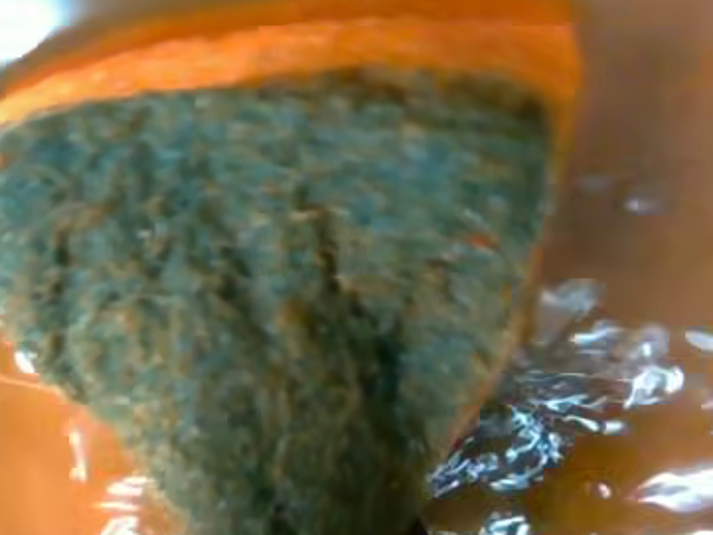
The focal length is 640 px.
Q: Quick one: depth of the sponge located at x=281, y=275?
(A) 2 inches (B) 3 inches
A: B
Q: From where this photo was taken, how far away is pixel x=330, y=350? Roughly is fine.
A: 3 inches.
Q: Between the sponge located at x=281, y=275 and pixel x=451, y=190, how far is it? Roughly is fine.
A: 1 inch.
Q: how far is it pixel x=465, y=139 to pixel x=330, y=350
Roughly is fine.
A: 1 inch.
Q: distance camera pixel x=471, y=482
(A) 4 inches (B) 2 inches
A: A
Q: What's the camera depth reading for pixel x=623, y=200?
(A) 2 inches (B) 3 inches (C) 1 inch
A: B
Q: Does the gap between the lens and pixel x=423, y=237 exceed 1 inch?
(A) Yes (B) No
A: A
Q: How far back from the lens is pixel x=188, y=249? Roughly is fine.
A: 3 inches.
